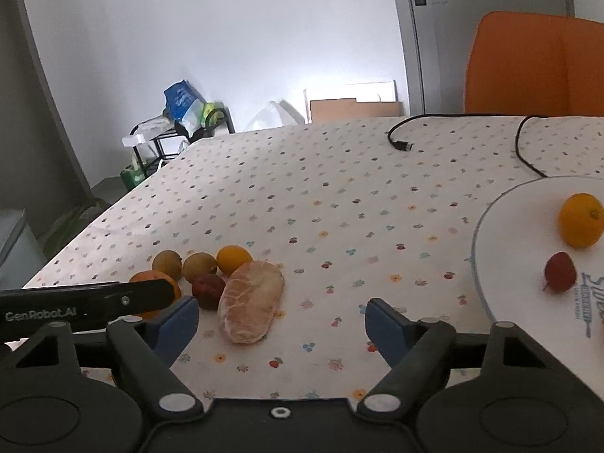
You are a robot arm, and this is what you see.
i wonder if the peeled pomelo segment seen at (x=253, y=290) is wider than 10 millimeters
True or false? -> True.
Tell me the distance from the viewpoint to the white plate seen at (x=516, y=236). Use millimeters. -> The camera is 194 millimeters from the white plate seen at (x=516, y=236).
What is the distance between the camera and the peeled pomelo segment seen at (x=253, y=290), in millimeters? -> About 225 millimeters.
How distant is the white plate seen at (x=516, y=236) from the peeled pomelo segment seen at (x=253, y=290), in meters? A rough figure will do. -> Around 0.18 meters.
